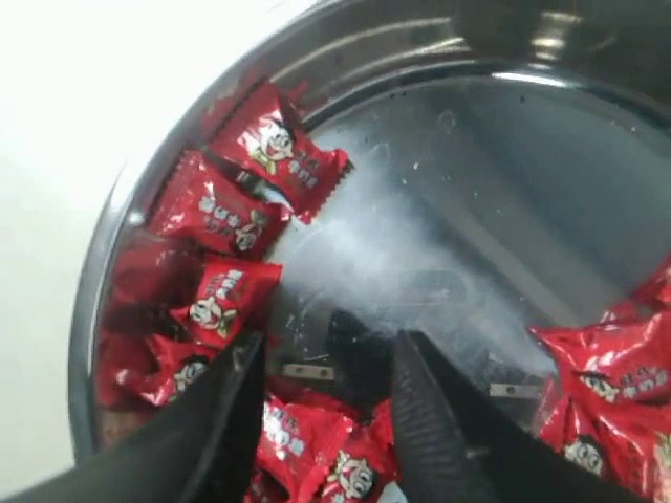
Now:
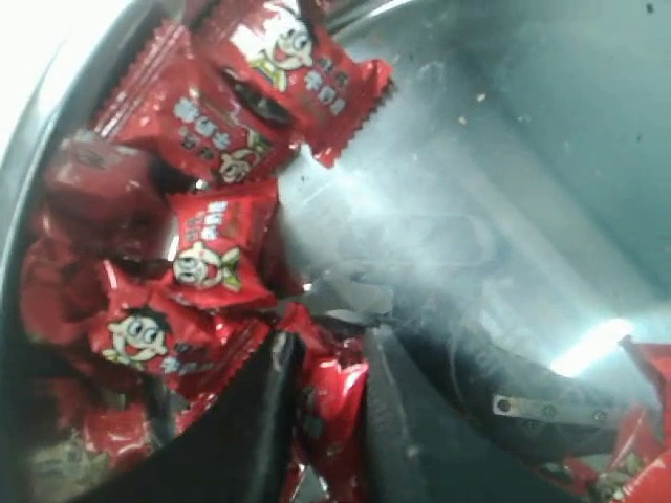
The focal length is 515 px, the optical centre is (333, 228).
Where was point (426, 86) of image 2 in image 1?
[377, 160]
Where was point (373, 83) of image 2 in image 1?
[336, 165]
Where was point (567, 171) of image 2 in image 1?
[481, 212]
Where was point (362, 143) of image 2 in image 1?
[331, 204]
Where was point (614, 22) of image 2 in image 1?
[501, 107]
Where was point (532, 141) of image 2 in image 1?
[454, 193]
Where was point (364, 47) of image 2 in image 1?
[330, 137]
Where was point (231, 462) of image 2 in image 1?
on the gripper
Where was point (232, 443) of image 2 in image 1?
on the gripper
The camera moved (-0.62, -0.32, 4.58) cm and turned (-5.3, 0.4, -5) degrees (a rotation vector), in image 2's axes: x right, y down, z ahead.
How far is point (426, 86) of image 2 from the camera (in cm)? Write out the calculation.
Same point in image 1: (377, 160)
Lens distortion: small
With the camera's turn undone = (377, 160) rotated by (5.3, -0.4, 5) degrees = (382, 115)
Shift in x = 382 − 426 = -44 px
Pixels from centre = 382 − 333 = 49 px
Depth = (focal length × move right − pixels from centre × move ahead) / shift = (515 × (-0.62) − 49 × 4.58) / (-44) = (-319.3 − 224.42) / (-44) = -543.72 / (-44) = 12.4 cm
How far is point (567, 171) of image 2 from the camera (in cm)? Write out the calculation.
Same point in image 1: (481, 212)
Lens distortion: small
With the camera's turn undone = (481, 212) rotated by (5.3, -0.4, 5) degrees = (481, 177)
Shift in x = 481 − 567 = -86 px
Pixels from centre = 481 − 333 = 148 px
Depth = (focal length × move right − pixels from centre × move ahead) / shift = (515 × (-0.62) − 148 × 4.58) / (-86) = (-319.3 − 677.84) / (-86) = -997.14 / (-86) = 11.6 cm
